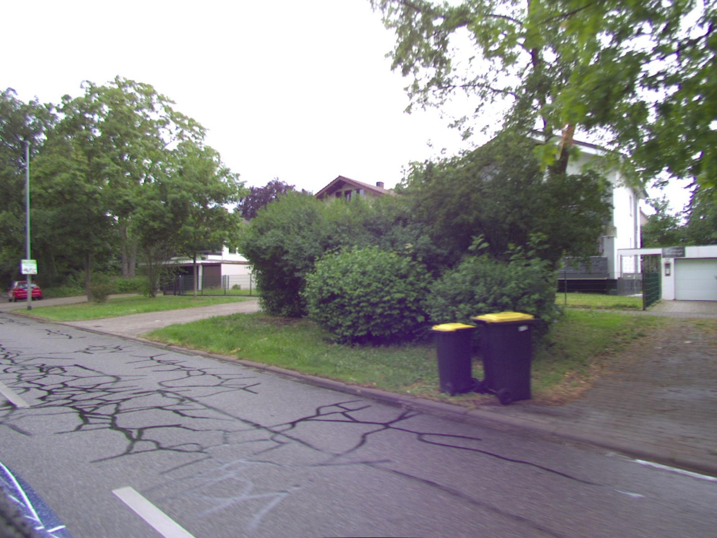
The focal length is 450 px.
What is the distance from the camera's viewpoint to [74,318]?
19.0m

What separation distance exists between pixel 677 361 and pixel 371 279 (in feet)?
18.1

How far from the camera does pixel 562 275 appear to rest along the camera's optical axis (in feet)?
24.7

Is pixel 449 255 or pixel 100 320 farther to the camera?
pixel 100 320

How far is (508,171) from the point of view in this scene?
9.06 metres

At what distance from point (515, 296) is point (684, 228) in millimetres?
48667

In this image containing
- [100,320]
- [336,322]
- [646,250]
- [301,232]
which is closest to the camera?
[336,322]

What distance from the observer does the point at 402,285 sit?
8.64 metres

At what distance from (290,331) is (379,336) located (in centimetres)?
322

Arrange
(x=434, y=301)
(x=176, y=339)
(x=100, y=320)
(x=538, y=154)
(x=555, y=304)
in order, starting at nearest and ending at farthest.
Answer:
(x=538, y=154)
(x=555, y=304)
(x=434, y=301)
(x=176, y=339)
(x=100, y=320)

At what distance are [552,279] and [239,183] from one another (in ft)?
68.2

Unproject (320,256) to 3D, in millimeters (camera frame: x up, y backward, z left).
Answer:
(301, -11010, 929)

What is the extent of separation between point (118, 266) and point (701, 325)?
4874 cm

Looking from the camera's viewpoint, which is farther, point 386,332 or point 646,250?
point 646,250

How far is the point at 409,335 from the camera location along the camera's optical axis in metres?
9.14

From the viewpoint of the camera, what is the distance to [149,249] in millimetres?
25817

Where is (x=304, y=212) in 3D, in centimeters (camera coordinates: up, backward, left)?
(165, -1351, 161)

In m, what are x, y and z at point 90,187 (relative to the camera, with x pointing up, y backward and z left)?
(4.26, -24.57, 14.38)

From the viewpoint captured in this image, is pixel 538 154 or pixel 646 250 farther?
pixel 646 250

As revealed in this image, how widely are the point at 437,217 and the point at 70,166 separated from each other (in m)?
23.0

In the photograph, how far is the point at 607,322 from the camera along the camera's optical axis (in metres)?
11.6

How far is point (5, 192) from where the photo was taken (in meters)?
34.3

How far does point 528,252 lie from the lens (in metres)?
9.44
